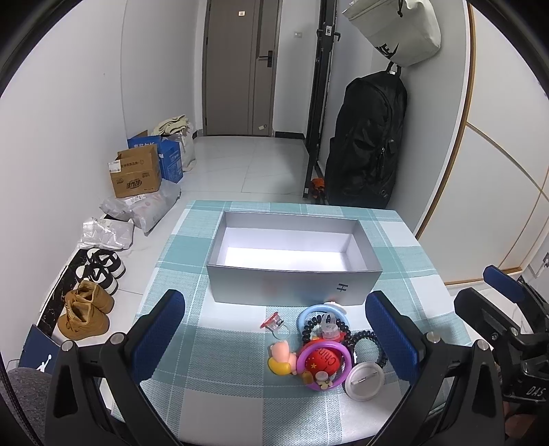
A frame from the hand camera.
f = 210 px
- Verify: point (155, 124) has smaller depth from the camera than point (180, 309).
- No
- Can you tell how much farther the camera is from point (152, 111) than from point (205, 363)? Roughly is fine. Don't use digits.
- One thousand thirty-six millimetres
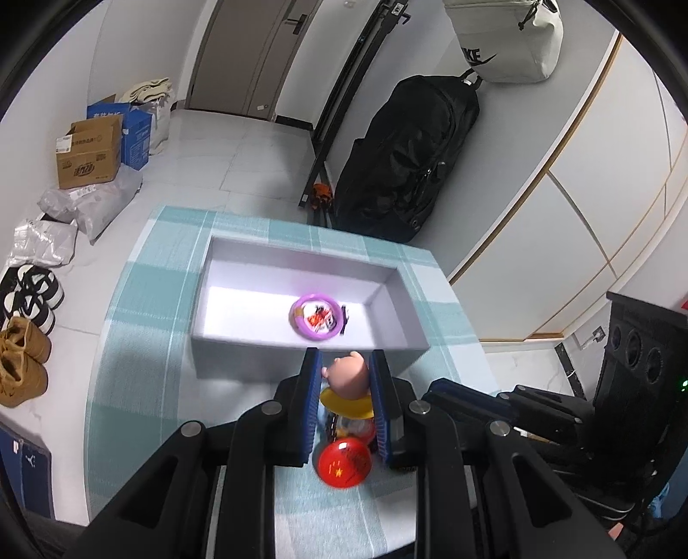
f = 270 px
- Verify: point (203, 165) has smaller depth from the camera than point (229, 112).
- Yes
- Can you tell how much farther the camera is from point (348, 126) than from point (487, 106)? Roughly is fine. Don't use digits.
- Seven hundred thirty-seven millimetres
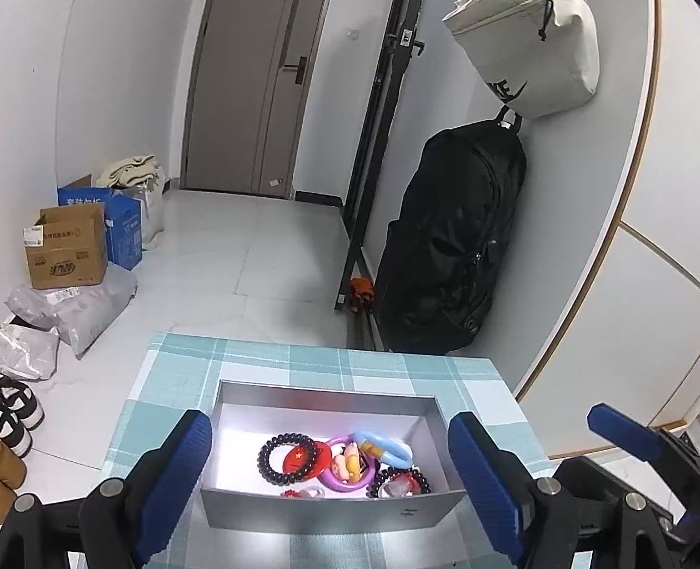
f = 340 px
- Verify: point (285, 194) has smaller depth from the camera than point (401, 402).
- No
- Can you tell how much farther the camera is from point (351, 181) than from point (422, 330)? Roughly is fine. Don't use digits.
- One thousand six hundred seventy-two millimetres
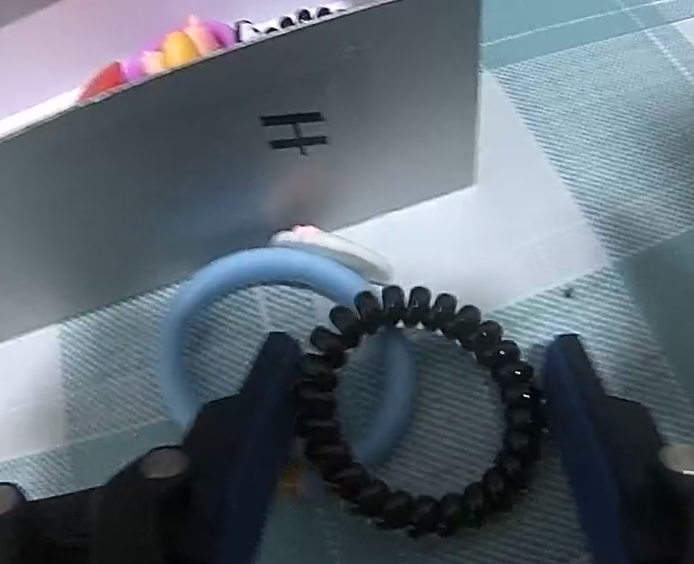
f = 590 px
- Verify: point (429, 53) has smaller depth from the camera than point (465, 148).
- Yes
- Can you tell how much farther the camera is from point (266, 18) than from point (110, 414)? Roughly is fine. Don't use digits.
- Fifty-seven millimetres
